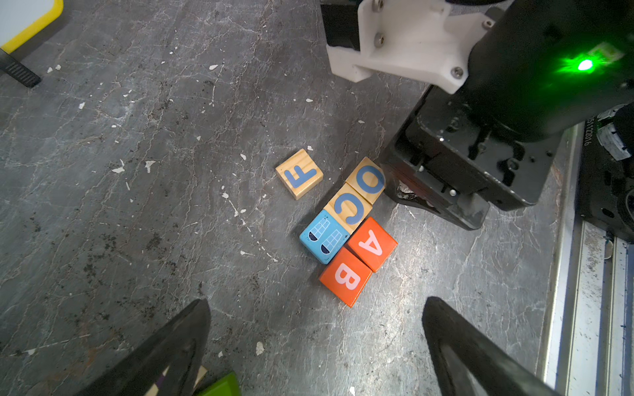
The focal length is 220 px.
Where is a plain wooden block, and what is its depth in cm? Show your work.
Location: (366, 179)
Edge pixels: (354, 169), (382, 191)
Apparent size = sqrt((382 - 354)^2 + (191 - 169)^2) = 36 px
Real size: about 2.9 cm
Distance = focal length * real size / apparent size = 220 * 2.9 / 36 = 17.7 cm
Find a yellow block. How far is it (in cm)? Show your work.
Location: (348, 207)
Edge pixels: (334, 195), (362, 220)
Apparent size = sqrt((362 - 334)^2 + (220 - 195)^2) = 38 px
Real size: about 3.0 cm
Distance = focal length * real size / apparent size = 220 * 3.0 / 38 = 17.4 cm
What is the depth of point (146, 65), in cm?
22.3
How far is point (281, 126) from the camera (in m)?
0.215
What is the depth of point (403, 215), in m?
0.197
